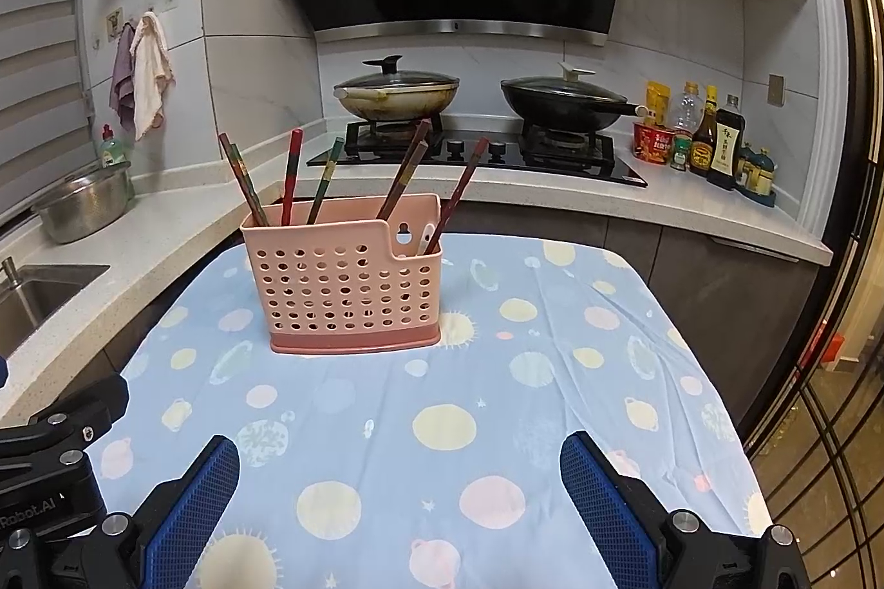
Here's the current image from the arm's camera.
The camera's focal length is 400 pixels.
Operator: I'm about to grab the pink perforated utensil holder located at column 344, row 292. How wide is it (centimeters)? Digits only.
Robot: 17.9
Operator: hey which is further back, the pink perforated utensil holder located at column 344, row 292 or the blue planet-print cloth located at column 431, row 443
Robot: pink perforated utensil holder
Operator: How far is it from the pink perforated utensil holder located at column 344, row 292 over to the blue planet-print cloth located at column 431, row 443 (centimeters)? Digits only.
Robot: 16.1
